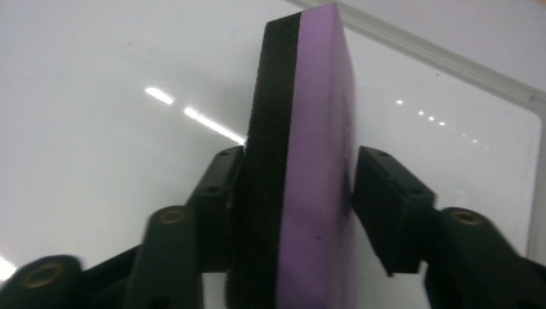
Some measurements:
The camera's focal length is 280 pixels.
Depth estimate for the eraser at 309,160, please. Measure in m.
0.08 metres

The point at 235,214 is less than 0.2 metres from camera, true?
yep

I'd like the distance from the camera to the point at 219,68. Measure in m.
0.15 metres

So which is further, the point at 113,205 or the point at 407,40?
the point at 407,40

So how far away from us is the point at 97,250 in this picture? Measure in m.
0.11 metres

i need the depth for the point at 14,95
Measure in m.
0.14 metres

